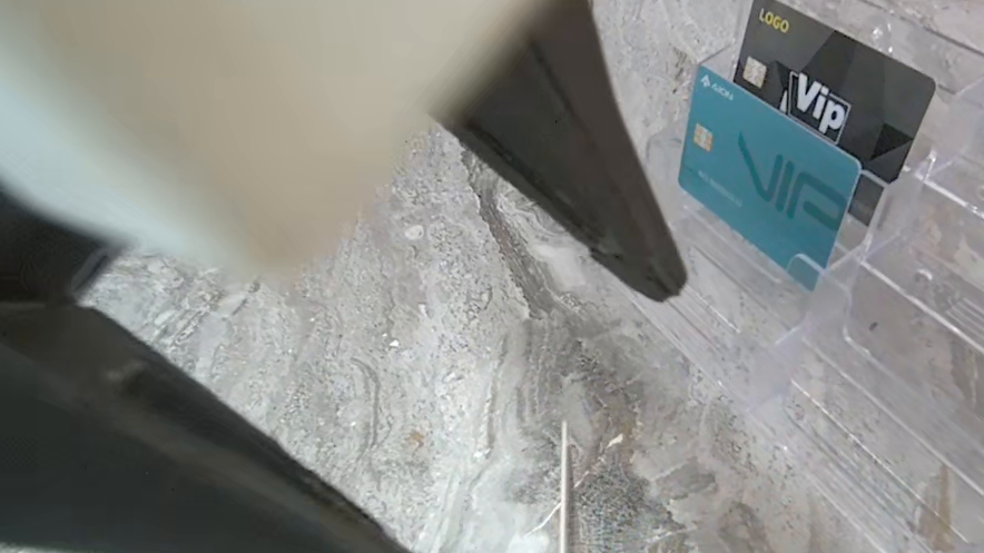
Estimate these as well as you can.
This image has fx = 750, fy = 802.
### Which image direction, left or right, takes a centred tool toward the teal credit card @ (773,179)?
Right.

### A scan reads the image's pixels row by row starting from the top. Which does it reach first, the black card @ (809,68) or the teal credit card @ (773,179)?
The black card.

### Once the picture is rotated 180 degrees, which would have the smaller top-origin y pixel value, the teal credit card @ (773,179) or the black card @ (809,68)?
The teal credit card.

